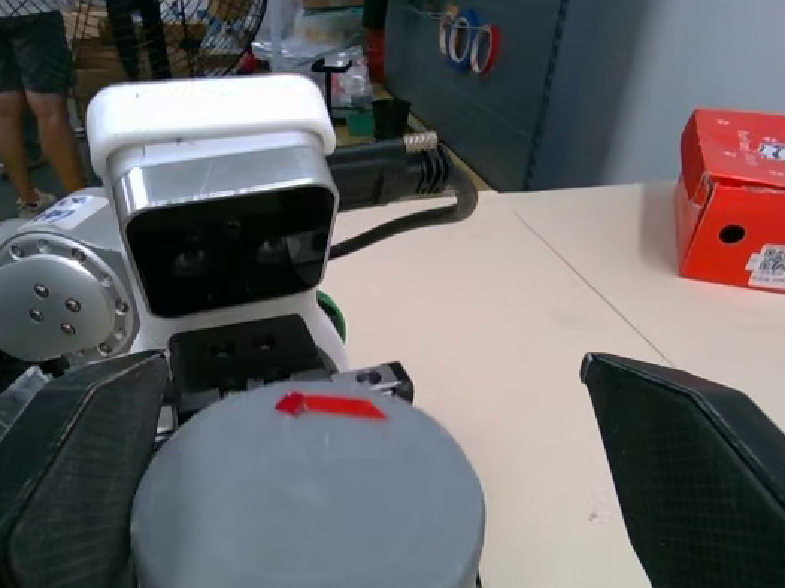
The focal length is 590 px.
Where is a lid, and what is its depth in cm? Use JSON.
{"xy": [308, 514], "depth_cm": 7.3}
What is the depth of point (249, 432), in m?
0.085
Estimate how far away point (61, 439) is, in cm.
6.3
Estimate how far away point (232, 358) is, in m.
0.140
